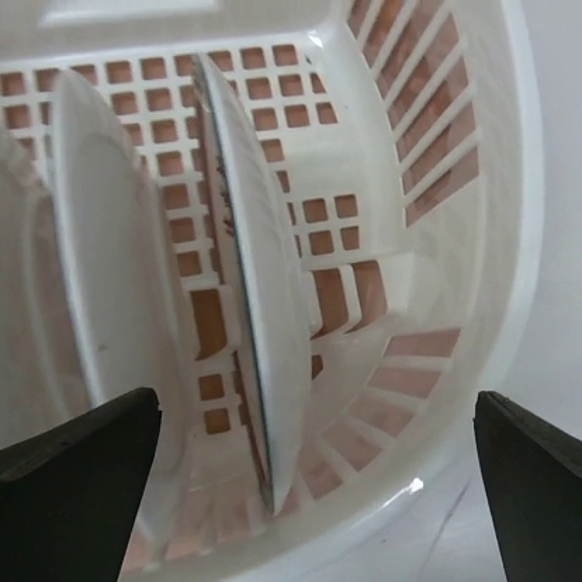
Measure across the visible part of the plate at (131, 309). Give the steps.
True size ≈ 16.7 cm
Opposite edges: (84, 81), (172, 520)
Size in pixels = sqrt((172 - 84)^2 + (520 - 81)^2) = 448 px
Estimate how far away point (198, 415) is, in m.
0.348
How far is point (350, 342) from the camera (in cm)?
35.6
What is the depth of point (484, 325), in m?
0.230
